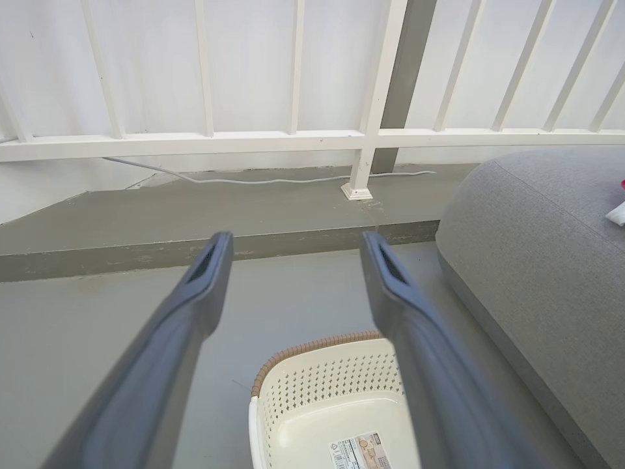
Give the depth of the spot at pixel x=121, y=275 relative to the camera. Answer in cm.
67.2 centimeters
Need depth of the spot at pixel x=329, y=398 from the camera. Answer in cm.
51.6 centimeters
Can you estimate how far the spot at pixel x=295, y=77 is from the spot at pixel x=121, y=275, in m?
0.577 meters
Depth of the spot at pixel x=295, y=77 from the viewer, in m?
0.666 meters
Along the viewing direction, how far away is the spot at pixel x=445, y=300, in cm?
72.5 centimeters
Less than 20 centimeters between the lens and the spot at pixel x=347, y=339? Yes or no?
No
